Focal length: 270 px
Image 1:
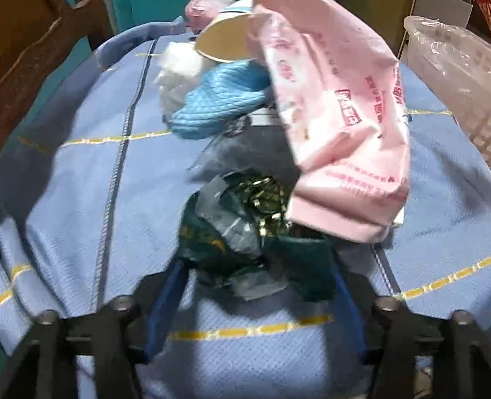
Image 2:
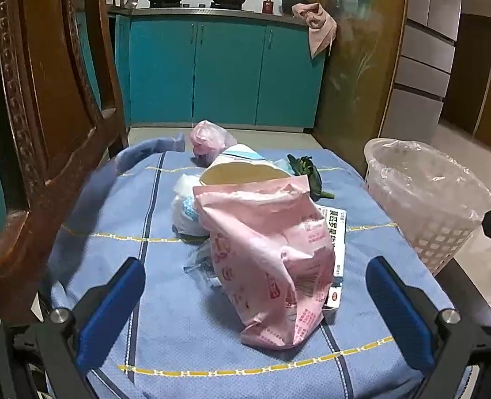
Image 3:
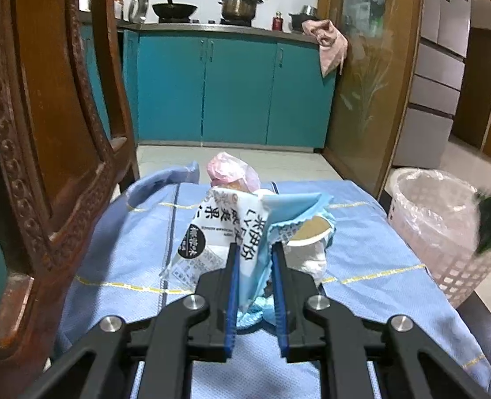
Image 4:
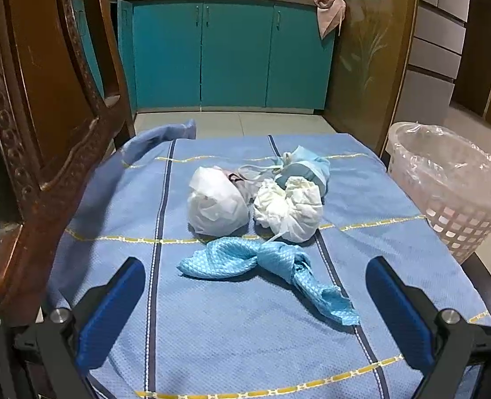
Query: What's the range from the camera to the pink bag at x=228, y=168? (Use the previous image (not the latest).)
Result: about 39.4 cm
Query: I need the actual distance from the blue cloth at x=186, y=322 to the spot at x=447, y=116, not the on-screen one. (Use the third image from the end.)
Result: about 472.6 cm
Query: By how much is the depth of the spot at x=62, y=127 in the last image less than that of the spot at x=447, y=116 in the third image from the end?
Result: 311.0 cm
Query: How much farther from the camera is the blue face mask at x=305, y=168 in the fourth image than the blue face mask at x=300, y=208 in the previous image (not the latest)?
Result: 18.3 cm
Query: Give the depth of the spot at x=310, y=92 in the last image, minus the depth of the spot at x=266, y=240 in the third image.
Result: 157.4 cm
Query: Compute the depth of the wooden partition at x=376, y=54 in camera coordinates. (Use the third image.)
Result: about 115.8 cm
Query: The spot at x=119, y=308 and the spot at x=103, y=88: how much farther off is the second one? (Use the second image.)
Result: about 28.2 cm
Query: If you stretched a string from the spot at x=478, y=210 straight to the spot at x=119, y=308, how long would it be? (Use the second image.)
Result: about 55.9 cm
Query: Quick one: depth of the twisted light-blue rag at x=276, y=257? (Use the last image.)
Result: about 22.6 cm
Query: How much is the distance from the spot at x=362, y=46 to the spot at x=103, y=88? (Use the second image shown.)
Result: about 132.8 cm
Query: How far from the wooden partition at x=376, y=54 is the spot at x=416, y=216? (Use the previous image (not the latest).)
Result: about 122.6 cm
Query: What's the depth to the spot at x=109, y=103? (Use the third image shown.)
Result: about 34.3 cm
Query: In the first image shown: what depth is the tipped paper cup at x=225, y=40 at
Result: about 15.8 cm
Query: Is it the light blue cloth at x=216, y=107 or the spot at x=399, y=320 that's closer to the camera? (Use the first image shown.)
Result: the spot at x=399, y=320
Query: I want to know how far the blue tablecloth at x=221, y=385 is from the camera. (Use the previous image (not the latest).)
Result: about 18.2 cm
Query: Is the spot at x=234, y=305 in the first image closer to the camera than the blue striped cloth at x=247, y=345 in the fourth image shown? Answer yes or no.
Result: yes
